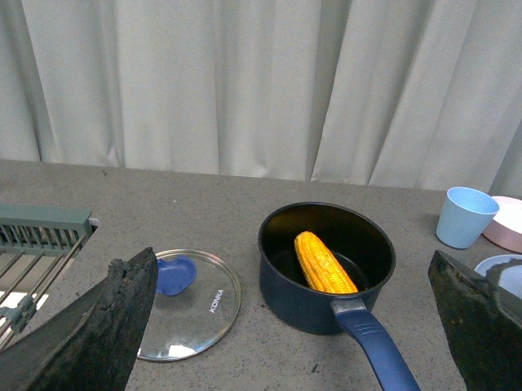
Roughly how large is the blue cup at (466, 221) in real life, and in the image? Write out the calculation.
Real size ≈ 10.2 cm
Edges: (459, 248), (476, 190)
Size in pixels = sqrt((476 - 459)^2 + (248 - 190)^2) = 60 px
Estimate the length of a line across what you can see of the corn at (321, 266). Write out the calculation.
Real size ≈ 4.5 cm
Edges: (306, 278), (334, 258)
Size in pixels = sqrt((334 - 306)^2 + (278 - 258)^2) = 34 px
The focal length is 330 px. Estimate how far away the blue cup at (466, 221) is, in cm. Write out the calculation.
Depth = focal length * real size / size in pixels = 330 * 10.2 / 60 = 56.1 cm
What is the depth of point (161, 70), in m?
0.589
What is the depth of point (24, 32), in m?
0.577
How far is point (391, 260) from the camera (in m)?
0.398
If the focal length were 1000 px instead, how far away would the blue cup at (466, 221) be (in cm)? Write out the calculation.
Depth = focal length * real size / size in pixels = 1000 * 10.2 / 60 = 170.0 cm
